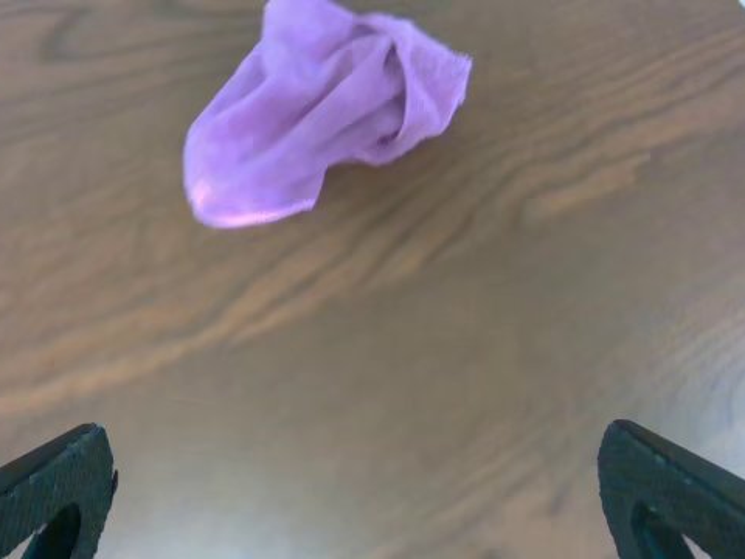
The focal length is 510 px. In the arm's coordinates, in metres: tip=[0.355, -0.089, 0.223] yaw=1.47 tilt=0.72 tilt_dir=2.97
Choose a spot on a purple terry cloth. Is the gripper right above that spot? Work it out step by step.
Purple terry cloth: at (343, 90)
Where the gripper would land: (326, 436)
Offset right in the picture ≈ 0.005 m
Offset up in the picture ≈ 0.215 m
Picture right, in the arm's axes = (cos(yaw), sin(yaw)) = (cos(1.47), sin(1.47)) = (0.101, 0.995)
Picture up, in the arm's axes = (-sin(yaw), cos(yaw)) = (-0.995, 0.101)
Move = offset right * picture right + offset up * picture up = 0.005 * (0.101, 0.995) + 0.215 * (-0.995, 0.101) = (-0.213, 0.027) m
Target = tip + move = (0.355, -0.089) + (-0.213, 0.027) = (0.142, -0.062) m
Length of the move = sqrt((-0.213)^2 + 0.027^2) = 0.215 m
Lined up (within 0.02 m)? 0.215 >= 0.02, so no
